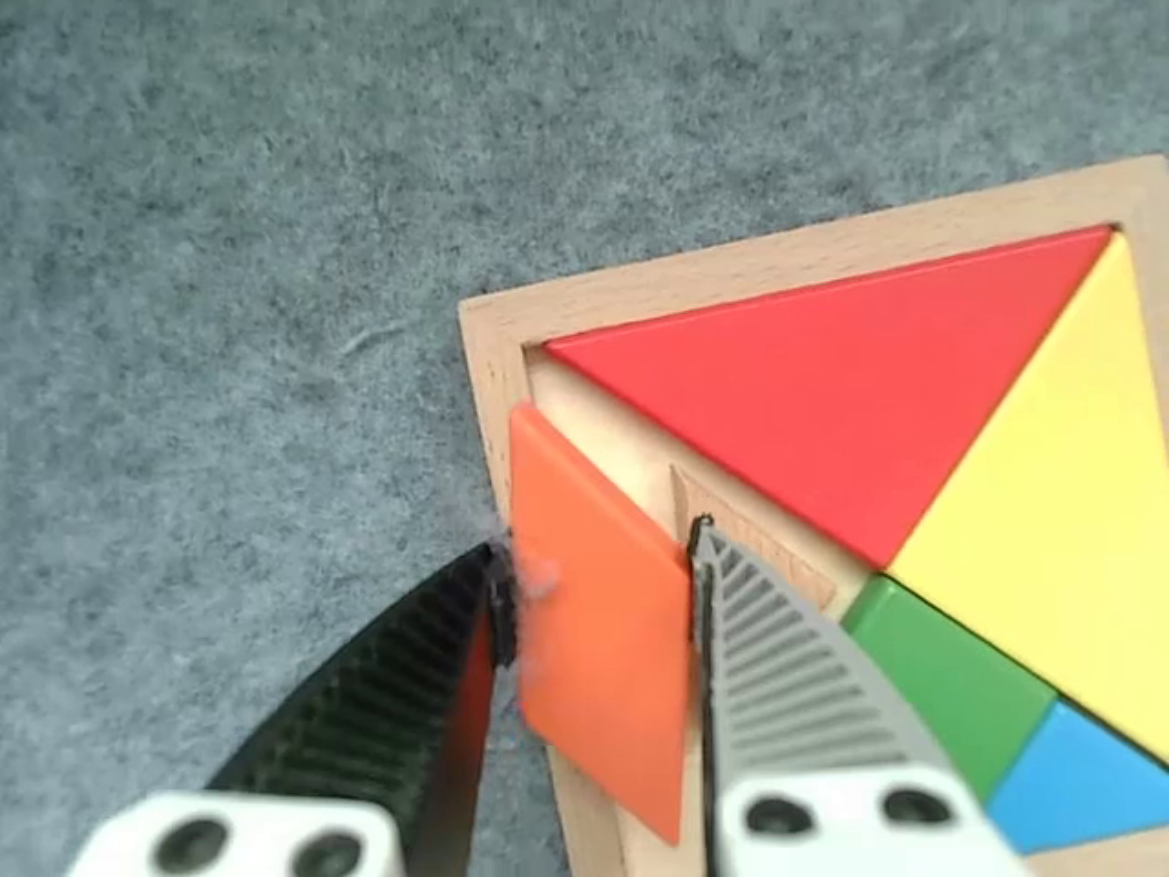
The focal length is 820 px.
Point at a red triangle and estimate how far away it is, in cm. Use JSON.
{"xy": [861, 401], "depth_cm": 13.7}
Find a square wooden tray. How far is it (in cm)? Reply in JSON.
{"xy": [768, 271], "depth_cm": 13.7}
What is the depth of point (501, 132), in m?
0.15
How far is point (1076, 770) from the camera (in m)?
0.14
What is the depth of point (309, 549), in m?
0.15
